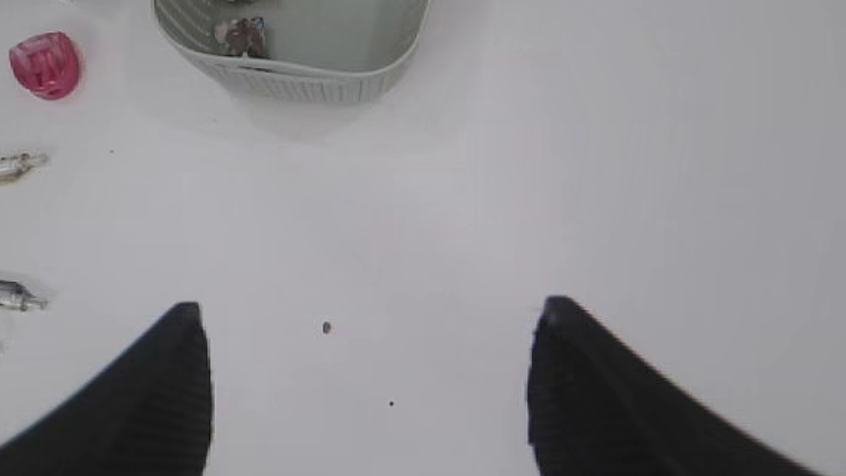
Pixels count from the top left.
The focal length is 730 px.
Prompt: Moving the pink sharpener located at (x=43, y=63) away from the photo's centre by pulling: which side is the puller on, right or left?
Response: left

Prompt: Would panning the wrist camera slightly left bring the pink sharpener located at (x=43, y=63) nearer the image centre?
Response: yes

